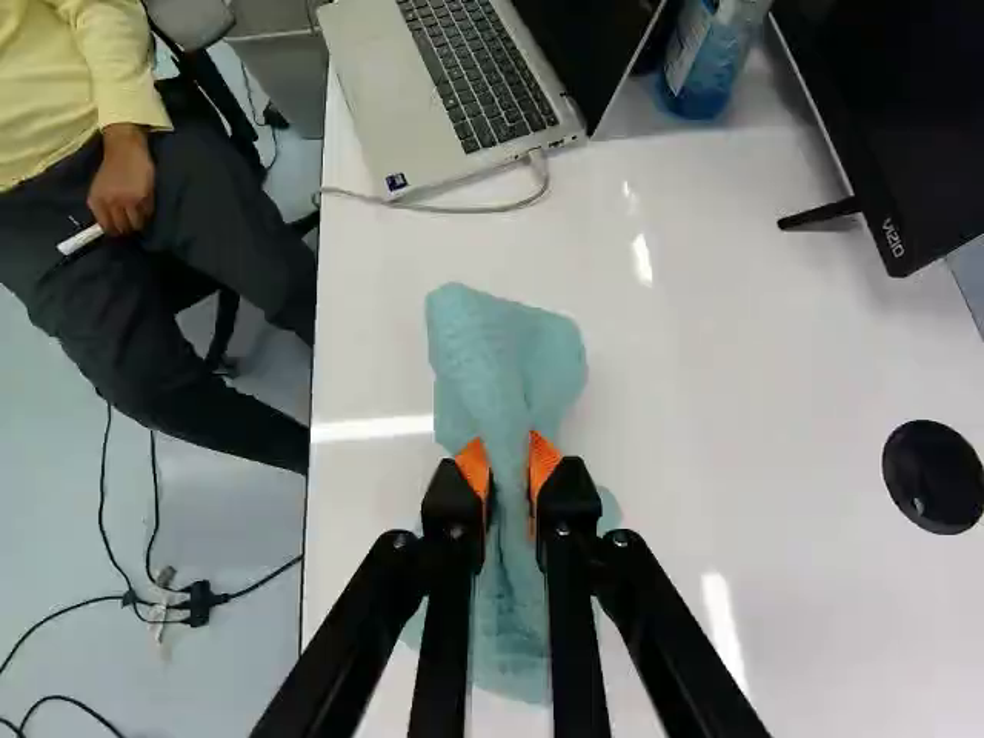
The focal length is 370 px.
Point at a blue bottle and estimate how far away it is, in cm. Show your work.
Position in the image: (704, 60)
Endpoints: (671, 38), (743, 65)
Size in pixels = √((743 - 671)² + (65 - 38)²) = 77 px
Real size ≈ 7.4 cm
Depth = focal length × real size / size in pixels = 370 × 7.4 / 77 = 35.6 cm
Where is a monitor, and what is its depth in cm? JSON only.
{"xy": [894, 122], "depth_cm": 27.2}
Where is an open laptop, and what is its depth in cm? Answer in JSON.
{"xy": [462, 93], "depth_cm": 38.9}
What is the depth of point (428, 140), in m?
0.372
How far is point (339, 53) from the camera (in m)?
0.409
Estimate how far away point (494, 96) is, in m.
0.387
